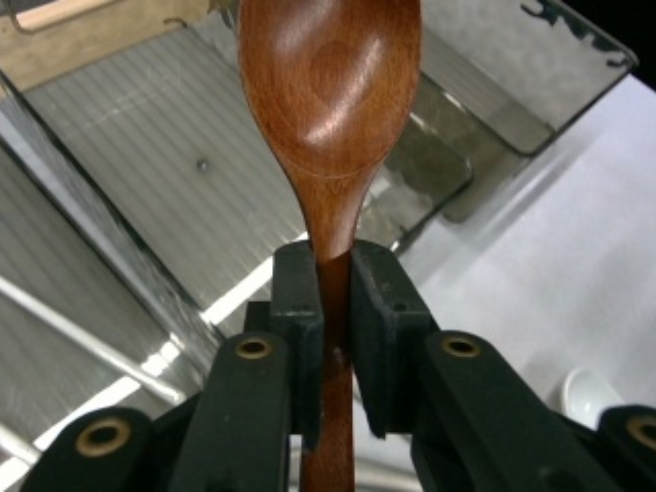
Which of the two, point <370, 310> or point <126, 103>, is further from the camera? Measured from the camera, the farther of point <370, 310> and point <126, 103> is point <126, 103>.
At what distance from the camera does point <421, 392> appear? From the lens, point <421, 392> is about 0.074 metres away.
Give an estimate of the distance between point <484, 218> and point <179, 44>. Going straight from point <484, 218> to point <179, 44> covers 0.260 metres.
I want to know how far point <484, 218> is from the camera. From where the picture was taken, point <484, 218> is about 0.322 metres away.
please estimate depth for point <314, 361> The estimated depth of point <314, 361> from the camera is 0.074 metres.
